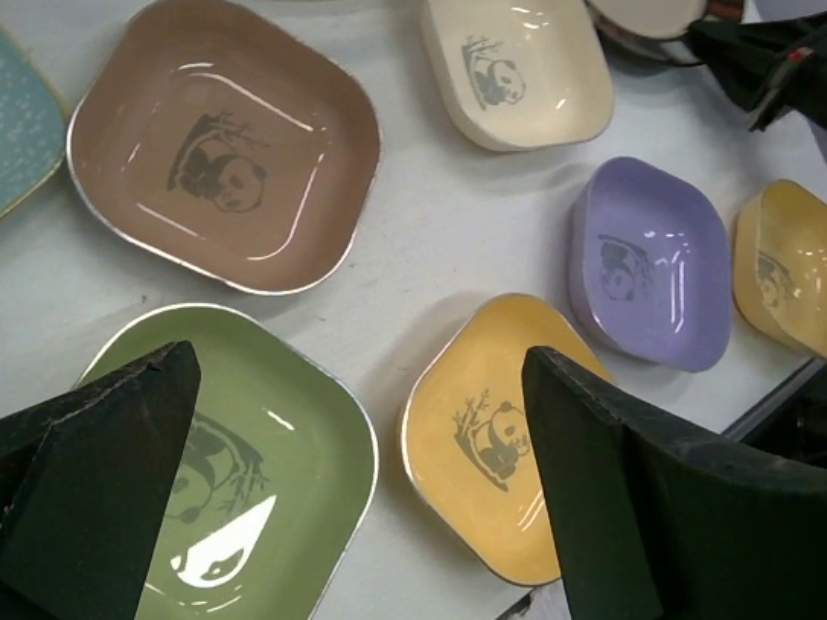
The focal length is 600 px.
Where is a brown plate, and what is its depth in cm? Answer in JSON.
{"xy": [226, 147], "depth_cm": 32.8}
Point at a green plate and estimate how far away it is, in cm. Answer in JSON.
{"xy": [276, 476], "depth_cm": 30.6}
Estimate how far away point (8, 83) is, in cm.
28.1
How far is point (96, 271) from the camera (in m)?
0.29
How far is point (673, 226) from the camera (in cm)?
46.2
